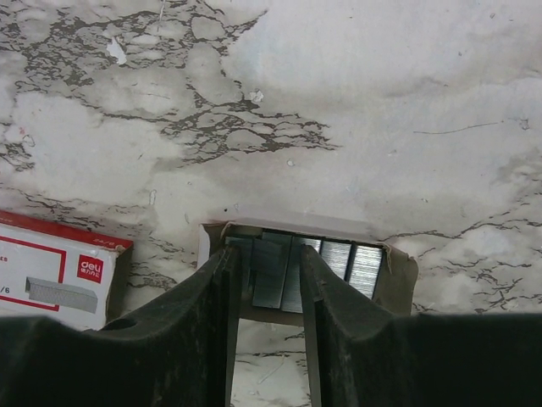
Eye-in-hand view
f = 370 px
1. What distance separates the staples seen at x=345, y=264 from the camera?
about 6.2 in
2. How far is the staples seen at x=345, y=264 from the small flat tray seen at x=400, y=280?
about 1.0 in
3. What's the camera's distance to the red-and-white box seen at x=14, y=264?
about 5.7 in
